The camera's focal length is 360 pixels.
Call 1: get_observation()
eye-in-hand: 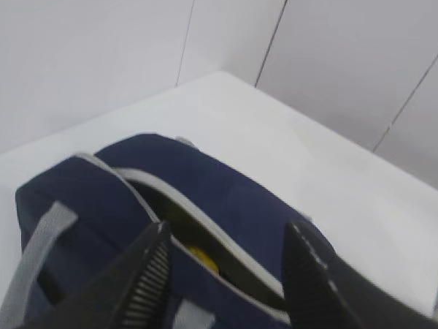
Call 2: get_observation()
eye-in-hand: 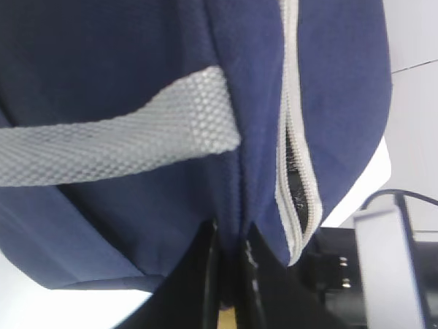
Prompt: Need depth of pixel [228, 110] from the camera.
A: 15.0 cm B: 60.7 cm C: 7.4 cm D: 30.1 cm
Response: C

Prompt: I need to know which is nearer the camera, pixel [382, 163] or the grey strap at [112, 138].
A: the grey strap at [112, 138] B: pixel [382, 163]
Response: A

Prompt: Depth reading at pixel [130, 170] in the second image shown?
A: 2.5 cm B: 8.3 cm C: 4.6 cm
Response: B

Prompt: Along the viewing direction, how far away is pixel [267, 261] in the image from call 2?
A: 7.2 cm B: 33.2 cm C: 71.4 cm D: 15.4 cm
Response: A

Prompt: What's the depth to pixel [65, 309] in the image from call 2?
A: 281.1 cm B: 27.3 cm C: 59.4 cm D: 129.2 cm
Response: B

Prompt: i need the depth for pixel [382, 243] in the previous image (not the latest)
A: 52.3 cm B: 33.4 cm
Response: A

